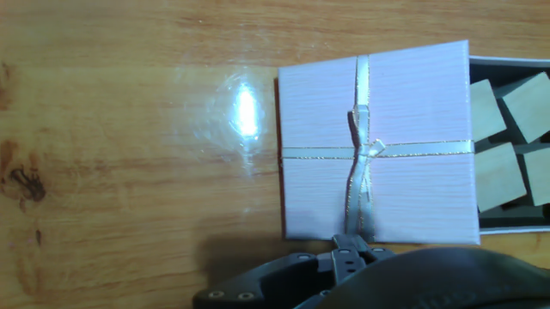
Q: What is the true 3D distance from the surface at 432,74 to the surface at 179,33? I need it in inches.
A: ~8.8 inches
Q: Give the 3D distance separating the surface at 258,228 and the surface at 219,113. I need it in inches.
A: ~4.5 inches
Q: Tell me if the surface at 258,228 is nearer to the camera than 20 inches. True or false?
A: True
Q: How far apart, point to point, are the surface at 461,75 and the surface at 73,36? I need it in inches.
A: ~12.8 inches
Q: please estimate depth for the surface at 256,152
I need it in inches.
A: ~14.4 inches
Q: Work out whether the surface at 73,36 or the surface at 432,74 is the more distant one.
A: The surface at 73,36
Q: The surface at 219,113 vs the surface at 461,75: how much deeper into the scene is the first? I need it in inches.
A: ~3.0 inches
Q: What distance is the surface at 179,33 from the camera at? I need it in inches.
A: ~14.1 inches
